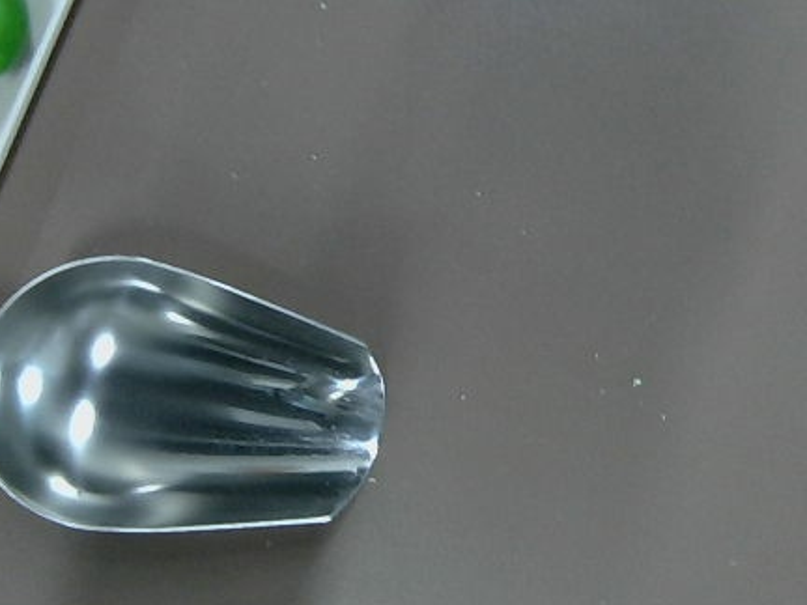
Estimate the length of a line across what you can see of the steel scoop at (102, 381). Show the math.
Physical size ~ 10.1 cm
Edge pixels: (102, 258), (102, 529)
Size in pixels = 529 - 258 = 271 px
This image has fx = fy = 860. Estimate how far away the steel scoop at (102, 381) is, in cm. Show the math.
Distance from the camera = focal length * physical size / size in pixels = 860 * 10.1 / 271 = 32.1 cm
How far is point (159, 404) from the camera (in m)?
0.333
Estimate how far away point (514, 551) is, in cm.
34.6
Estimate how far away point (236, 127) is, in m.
0.359
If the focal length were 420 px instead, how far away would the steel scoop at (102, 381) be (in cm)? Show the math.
Distance from the camera = focal length * physical size / size in pixels = 420 * 10.1 / 271 = 15.7 cm
